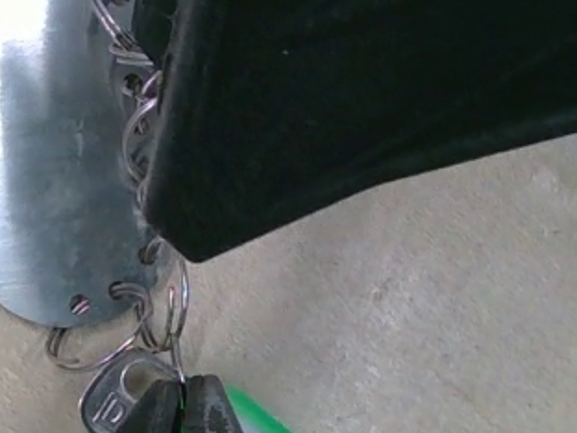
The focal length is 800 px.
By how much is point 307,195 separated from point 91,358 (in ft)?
0.26

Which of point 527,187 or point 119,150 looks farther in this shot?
point 527,187

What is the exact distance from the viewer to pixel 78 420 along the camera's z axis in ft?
0.51

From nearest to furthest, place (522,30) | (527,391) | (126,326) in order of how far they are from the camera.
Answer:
(522,30) < (126,326) < (527,391)

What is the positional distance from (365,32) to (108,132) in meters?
0.10

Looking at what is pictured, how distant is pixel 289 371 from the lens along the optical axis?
172 millimetres

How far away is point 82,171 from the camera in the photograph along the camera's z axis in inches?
6.61

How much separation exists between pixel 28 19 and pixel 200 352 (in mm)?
81

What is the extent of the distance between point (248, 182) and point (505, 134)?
0.03 meters

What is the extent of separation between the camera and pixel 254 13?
8.2 cm

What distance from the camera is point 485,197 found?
196 mm

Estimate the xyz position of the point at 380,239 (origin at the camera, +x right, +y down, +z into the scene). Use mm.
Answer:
(21, 5, 185)

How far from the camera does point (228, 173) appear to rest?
3.80 inches

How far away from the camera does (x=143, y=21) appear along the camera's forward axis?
0.14m

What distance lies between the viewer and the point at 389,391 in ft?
0.58

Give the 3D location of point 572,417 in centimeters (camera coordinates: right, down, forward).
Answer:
(6.7, 4.8, 19.0)

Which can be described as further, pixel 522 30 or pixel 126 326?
pixel 126 326

